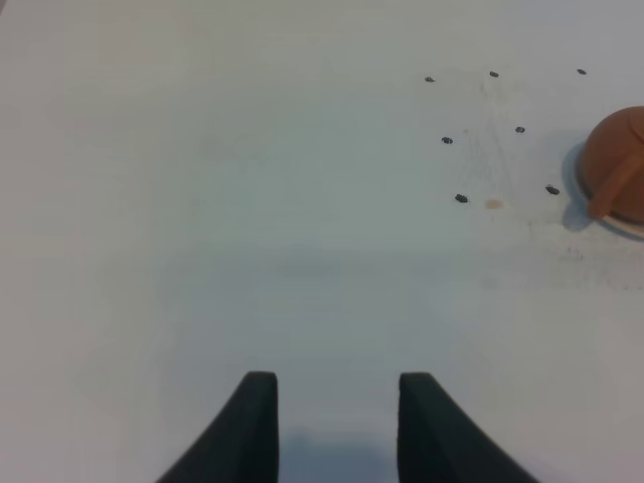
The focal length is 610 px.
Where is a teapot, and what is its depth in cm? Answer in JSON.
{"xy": [616, 166], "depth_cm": 42.2}
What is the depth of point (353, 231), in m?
0.436
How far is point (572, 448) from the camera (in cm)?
34.7
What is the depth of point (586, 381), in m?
0.371
